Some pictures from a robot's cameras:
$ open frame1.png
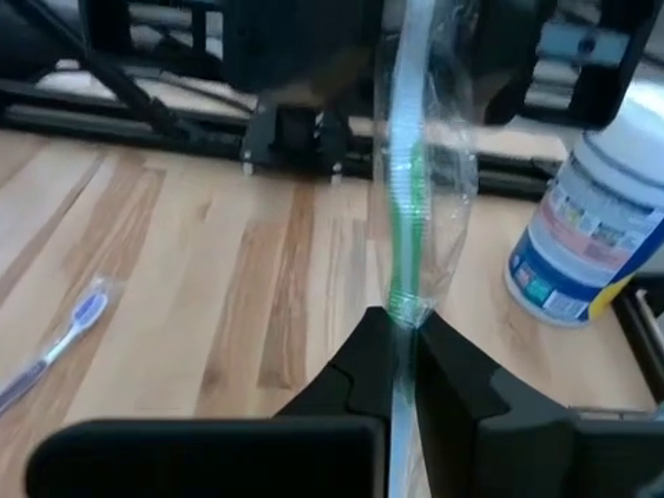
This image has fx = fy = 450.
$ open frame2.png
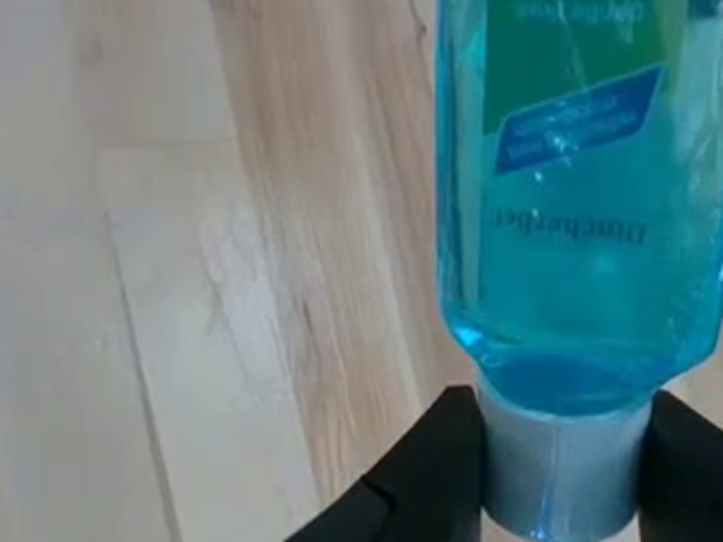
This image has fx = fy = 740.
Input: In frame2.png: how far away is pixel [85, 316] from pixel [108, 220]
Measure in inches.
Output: 1.2 inches
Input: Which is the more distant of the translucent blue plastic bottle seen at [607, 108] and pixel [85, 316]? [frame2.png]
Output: Pixel [85, 316]
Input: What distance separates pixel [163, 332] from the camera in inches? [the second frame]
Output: 9.5 inches
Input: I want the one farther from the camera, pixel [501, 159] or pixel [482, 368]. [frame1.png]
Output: Pixel [501, 159]
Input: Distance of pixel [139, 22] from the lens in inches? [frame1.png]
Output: 5.9 inches
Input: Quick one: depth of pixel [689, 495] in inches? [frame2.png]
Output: 2.9 inches
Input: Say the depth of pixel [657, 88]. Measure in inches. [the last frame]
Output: 2.6 inches
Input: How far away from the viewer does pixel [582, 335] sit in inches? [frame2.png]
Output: 2.9 inches
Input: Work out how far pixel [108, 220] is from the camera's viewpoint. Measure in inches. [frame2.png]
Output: 9.5 inches
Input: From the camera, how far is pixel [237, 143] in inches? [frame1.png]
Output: 22.0 inches
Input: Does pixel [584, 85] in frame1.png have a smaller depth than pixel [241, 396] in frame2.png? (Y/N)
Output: Y
